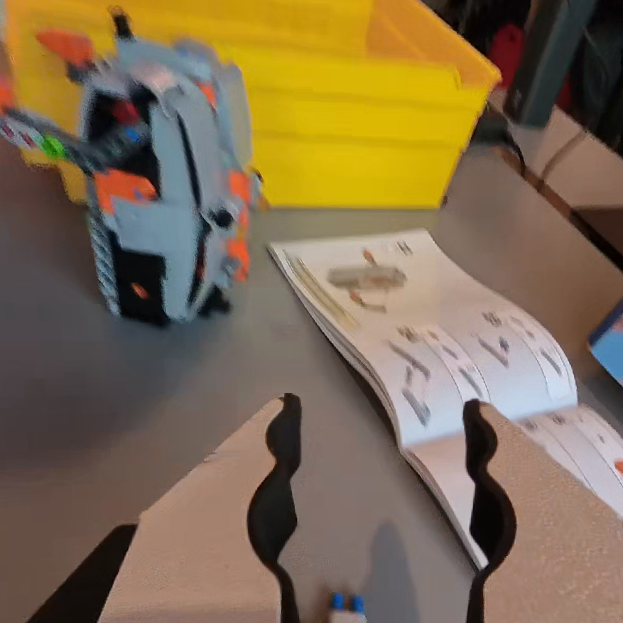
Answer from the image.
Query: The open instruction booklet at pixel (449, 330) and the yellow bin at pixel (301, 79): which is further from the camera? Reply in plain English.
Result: It's the yellow bin.
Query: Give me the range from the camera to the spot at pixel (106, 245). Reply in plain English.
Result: About 30.2cm from the camera.
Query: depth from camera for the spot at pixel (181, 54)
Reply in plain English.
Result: 27.1cm from the camera.
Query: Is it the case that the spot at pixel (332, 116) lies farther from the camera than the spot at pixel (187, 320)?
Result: Yes.
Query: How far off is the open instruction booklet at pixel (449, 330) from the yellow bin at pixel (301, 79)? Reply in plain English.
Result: Around 17.5cm, point to point.
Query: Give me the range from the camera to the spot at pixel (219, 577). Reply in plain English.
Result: 7.8cm or so.
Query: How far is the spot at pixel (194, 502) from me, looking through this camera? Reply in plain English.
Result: 9.6cm, roughly.
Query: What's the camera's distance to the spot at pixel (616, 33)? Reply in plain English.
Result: It's about 235.9cm away.
